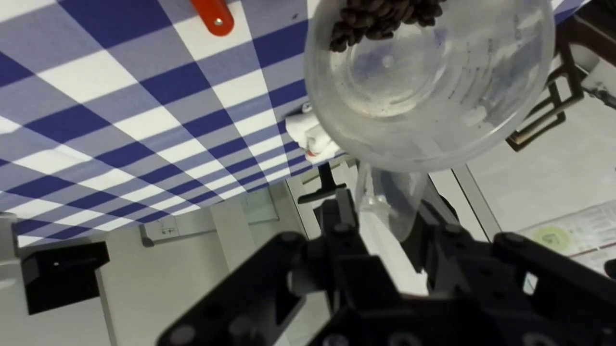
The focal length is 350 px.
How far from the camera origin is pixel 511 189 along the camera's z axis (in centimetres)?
309.1

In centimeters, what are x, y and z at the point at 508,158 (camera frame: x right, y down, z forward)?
(173.4, -13.4, 307.9)

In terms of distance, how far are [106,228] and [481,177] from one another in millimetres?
3302

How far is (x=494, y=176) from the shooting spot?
3175mm

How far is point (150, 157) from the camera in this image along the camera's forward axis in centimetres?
35.5

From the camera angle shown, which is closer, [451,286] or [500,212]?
[451,286]

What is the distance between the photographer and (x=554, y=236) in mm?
2924

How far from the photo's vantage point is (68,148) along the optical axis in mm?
285

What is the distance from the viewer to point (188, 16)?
0.209m

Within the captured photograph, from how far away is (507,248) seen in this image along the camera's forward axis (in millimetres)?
115

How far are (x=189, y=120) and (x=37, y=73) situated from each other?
0.408 ft

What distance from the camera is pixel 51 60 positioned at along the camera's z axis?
200mm

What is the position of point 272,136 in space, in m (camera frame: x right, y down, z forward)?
(-0.045, -0.046, 0.429)

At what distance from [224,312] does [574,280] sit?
0.318 ft

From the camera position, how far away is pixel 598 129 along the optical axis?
260.2 centimetres

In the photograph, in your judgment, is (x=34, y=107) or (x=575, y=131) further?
(x=575, y=131)

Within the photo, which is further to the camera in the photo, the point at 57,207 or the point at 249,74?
the point at 57,207

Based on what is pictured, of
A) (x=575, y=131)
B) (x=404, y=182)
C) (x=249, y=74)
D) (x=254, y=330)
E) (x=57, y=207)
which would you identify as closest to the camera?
(x=254, y=330)

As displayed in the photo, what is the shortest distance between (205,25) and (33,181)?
0.231 metres

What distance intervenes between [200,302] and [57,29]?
0.570ft

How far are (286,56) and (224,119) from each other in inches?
3.78

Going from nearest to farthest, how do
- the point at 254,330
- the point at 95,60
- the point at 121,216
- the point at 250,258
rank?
the point at 254,330 < the point at 250,258 < the point at 95,60 < the point at 121,216

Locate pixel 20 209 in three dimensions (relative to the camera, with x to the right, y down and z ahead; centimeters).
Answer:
(-29.4, 3.6, 35.9)
